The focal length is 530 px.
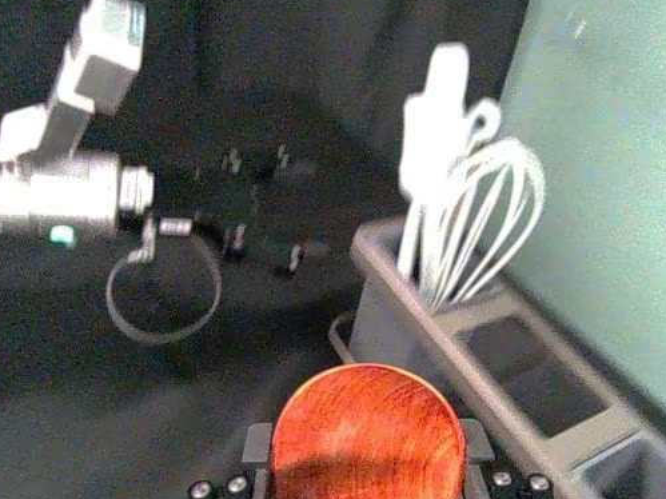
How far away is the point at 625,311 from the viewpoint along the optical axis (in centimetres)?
79.1

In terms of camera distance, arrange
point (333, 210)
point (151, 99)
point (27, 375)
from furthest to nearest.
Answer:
point (151, 99)
point (333, 210)
point (27, 375)

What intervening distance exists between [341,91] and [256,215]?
53.3 centimetres

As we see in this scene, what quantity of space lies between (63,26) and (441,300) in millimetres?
615

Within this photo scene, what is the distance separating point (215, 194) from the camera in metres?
0.384

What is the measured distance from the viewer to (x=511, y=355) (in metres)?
0.255

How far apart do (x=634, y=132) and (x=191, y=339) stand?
64.3cm

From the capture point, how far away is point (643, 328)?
0.771 meters

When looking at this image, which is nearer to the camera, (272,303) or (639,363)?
(272,303)

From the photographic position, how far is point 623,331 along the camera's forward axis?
0.800 meters

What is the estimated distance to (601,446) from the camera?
0.215 meters

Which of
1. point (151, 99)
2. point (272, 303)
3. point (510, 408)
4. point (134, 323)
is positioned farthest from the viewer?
point (151, 99)

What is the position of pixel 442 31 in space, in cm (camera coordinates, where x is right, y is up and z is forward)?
(17.0, 34.1, 81.7)

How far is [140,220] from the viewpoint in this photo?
0.358m

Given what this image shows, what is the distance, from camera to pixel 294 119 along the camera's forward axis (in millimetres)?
753

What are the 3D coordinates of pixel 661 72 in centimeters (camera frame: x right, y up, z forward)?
(42.0, 22.7, 66.9)

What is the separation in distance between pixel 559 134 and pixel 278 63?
0.444 m

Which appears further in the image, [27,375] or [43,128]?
[27,375]

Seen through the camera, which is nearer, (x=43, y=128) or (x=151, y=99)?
(x=43, y=128)

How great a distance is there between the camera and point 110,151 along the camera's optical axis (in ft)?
2.103

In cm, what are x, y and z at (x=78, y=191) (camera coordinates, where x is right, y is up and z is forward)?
(-16.2, 3.7, 33.1)

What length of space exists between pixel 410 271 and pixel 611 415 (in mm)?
116

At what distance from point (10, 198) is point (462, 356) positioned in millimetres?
281
